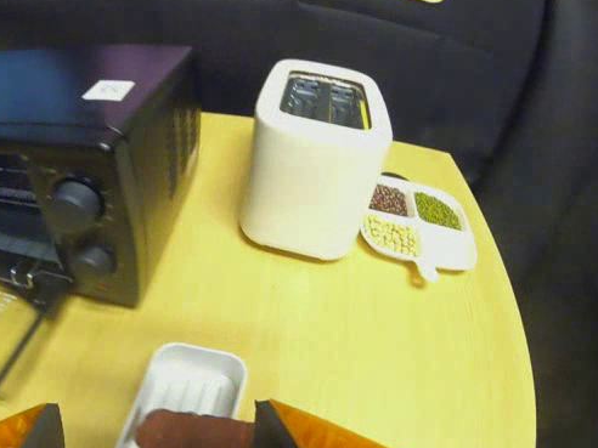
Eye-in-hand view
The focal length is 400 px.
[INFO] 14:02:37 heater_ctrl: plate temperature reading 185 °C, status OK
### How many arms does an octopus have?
Eight

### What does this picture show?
A yellow table holds a black oven, a white toaster, a small white tray and a divided white dish, with a gripper's orange-tipped fingers at the bottom edge.

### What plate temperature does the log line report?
185 °C

### How far from the camera would you say the yellow wooden table at (339, 330) is? Give it in meters.
0.356 meters

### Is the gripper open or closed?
Open

### Give the depth of point (5, 412) relative to the camera. Give it in meters.
0.216 meters

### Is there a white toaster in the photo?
Yes

